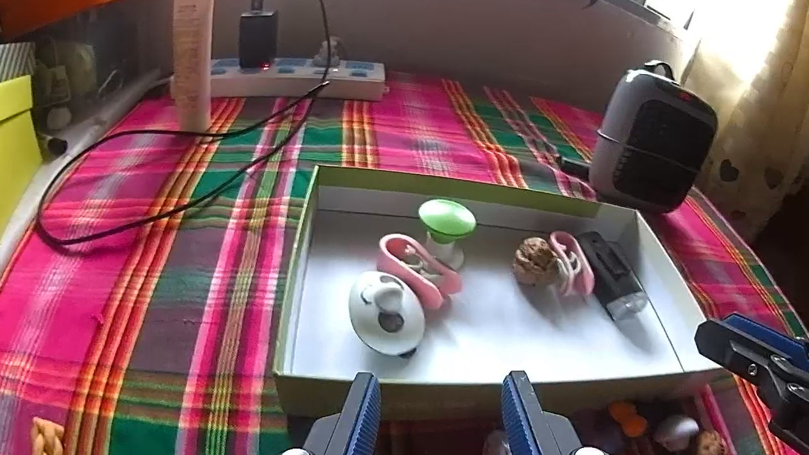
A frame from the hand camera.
Cutting the photo along a vertical line between the walnut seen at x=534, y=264 and the power strip, which half, left or right, would the power strip end up in? left
Which side edge of the image does the power strip fail to be nearer to than the walnut, right or left? right
Does the power strip fail to be farther from the camera than the walnut? no
Measuring distance in pixels from the image's bottom edge, which of the walnut or the power strip is farther? the power strip
